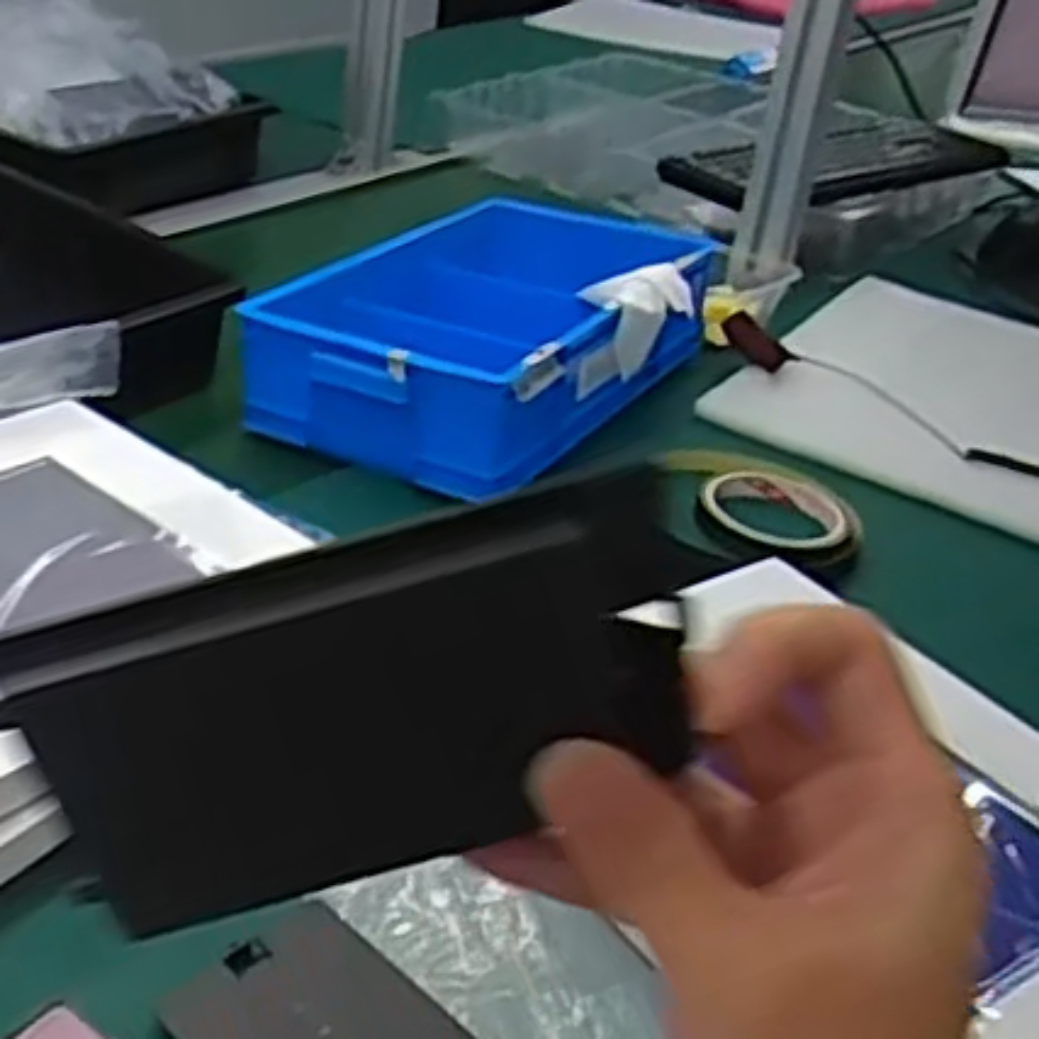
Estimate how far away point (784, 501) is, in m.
0.848
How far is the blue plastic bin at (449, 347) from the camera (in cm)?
98.4
